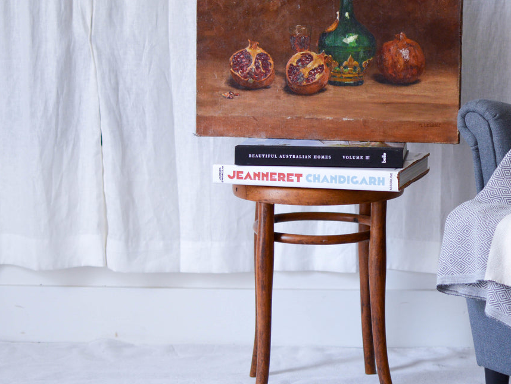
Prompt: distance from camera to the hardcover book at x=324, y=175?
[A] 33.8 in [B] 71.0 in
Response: [B] 71.0 in

